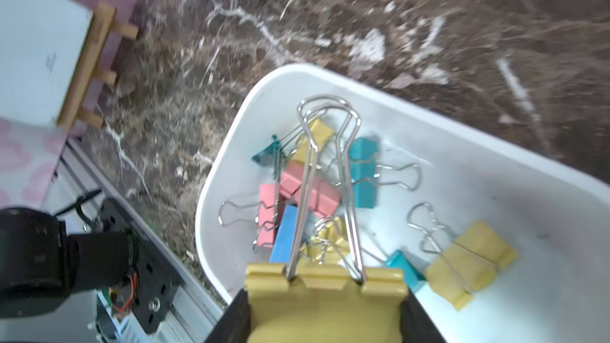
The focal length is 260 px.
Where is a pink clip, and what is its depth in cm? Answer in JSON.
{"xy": [324, 195], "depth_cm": 20.6}
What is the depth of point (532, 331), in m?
0.150
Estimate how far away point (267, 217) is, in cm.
22.1
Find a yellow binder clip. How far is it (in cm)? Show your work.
Location: (465, 267)
Edges: (425, 271), (476, 220)
Span in the image = sqrt((476 - 425)^2 + (271 - 220)^2) = 72 px
Real span ≈ 4.6 cm
Distance = focal length * real span / span in the image = 260 * 4.6 / 72 = 16.6 cm
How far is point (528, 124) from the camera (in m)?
0.171
